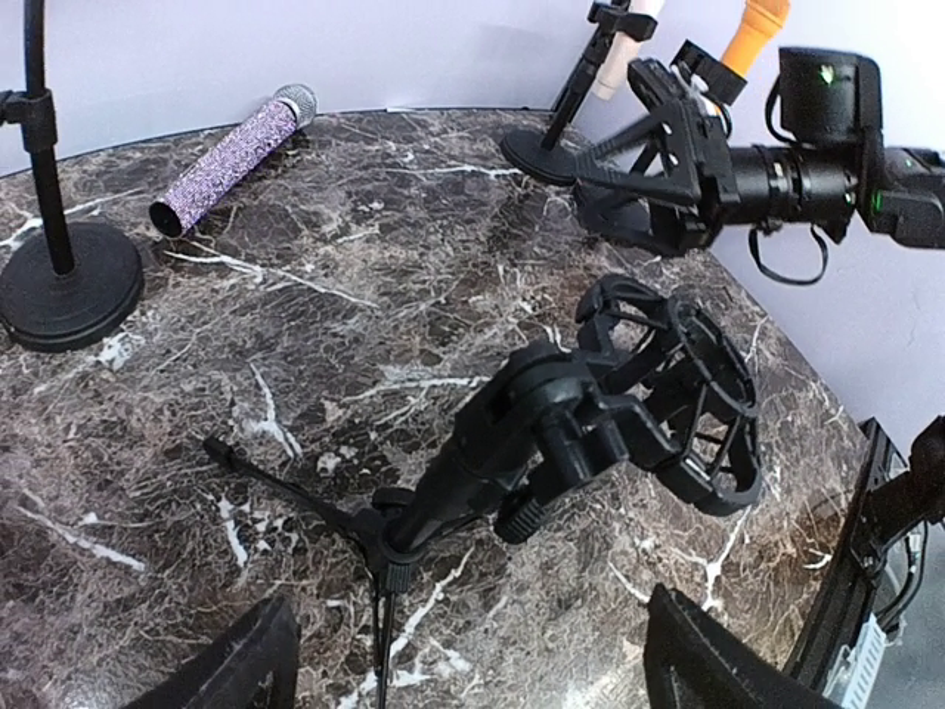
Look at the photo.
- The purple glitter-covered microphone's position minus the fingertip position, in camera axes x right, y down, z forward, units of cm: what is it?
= (-17.9, -25.0, 30.2)
